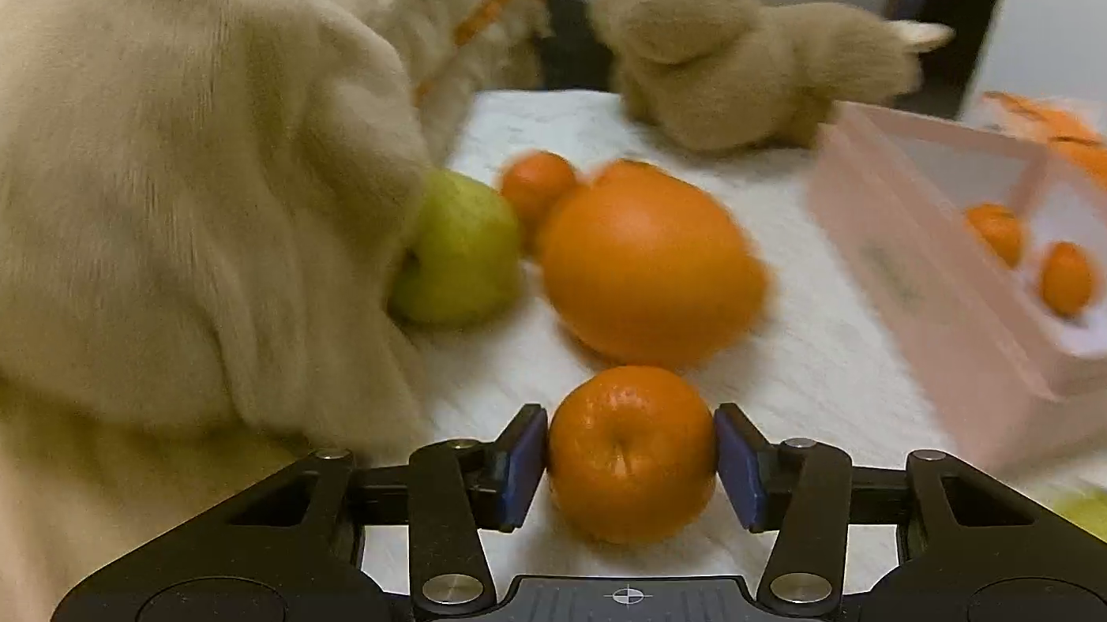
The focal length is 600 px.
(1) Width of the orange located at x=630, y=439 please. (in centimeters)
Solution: 3.9 cm
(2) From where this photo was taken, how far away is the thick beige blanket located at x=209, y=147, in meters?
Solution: 0.110 m
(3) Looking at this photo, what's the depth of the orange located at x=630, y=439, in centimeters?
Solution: 12.8 cm
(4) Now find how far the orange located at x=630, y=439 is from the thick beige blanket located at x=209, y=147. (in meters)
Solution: 0.118 m
